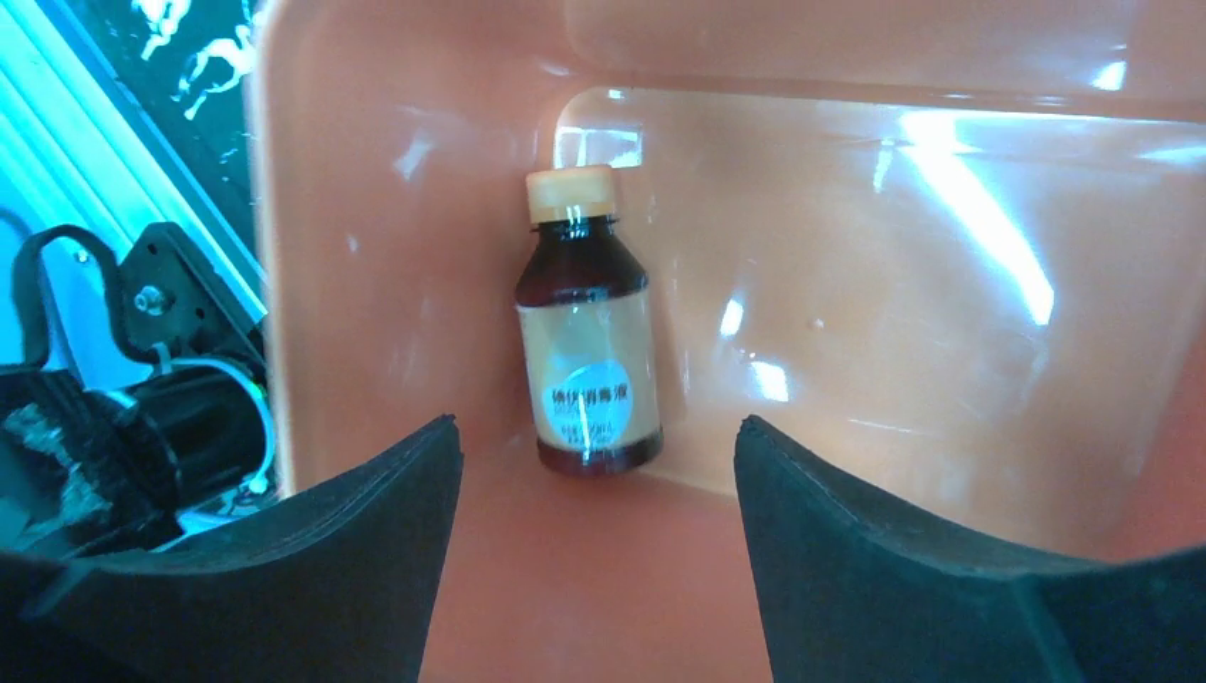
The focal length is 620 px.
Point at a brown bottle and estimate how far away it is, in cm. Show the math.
Location: (583, 281)
Opposite edges: (568, 170), (603, 474)
Size in pixels = √((603 − 568)² + (474 − 170)²) = 306 px
Real size ≈ 9.4 cm
Distance = focal length × real size / size in pixels = 620 × 9.4 / 306 = 19.0 cm
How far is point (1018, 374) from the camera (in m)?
0.193
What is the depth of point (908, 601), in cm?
6.5
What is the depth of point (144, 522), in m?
0.223
